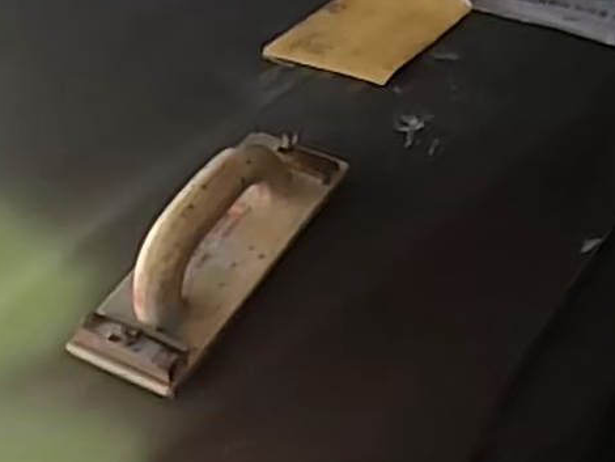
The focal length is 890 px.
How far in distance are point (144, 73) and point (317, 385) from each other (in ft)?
1.32

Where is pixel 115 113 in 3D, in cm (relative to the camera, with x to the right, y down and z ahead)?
(-16.4, -10.2, 81.9)

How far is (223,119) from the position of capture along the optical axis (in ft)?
2.62

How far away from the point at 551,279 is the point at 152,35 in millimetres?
486

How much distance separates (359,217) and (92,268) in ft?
0.64

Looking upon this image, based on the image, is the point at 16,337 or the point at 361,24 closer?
the point at 16,337

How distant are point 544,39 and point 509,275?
308 millimetres

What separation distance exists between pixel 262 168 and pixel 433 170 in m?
0.14

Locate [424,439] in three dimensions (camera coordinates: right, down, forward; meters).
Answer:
(0.079, 0.142, 0.592)

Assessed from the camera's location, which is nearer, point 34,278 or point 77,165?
point 34,278

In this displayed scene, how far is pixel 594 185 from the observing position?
72.8 cm

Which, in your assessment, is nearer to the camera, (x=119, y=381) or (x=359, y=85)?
(x=119, y=381)

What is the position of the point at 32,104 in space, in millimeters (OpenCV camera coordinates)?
(-241, -112, 846)

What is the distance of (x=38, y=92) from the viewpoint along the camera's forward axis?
86.3 cm

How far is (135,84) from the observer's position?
33.55 inches

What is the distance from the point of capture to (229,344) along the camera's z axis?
0.59 metres

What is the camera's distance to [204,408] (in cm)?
57.5

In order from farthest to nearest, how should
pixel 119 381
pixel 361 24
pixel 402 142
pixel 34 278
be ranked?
pixel 361 24, pixel 402 142, pixel 34 278, pixel 119 381

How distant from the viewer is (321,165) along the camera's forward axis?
680mm

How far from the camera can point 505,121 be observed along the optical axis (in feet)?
2.49

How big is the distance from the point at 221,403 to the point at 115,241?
0.18 metres

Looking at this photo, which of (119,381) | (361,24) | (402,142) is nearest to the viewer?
(119,381)

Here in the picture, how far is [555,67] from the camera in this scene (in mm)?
819
